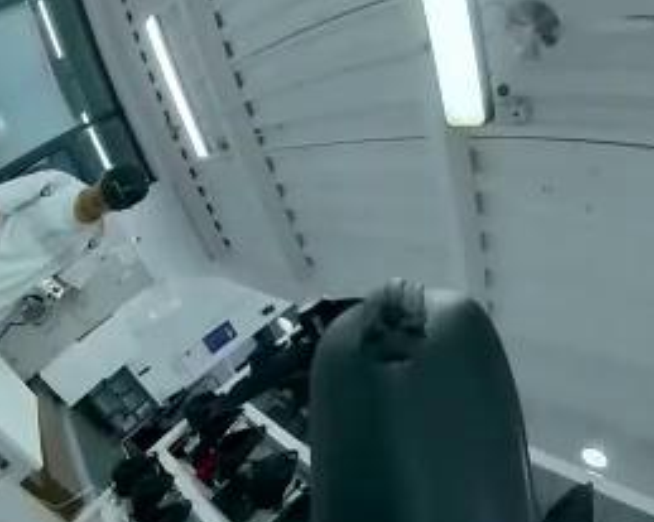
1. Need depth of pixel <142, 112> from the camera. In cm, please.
436.1 centimeters
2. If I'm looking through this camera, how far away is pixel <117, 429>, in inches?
168.3 inches
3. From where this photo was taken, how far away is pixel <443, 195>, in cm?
189.8 centimeters
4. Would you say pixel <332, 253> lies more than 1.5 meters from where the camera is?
yes
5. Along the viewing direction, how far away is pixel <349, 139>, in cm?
251.0 centimeters
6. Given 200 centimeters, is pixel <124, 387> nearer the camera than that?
no
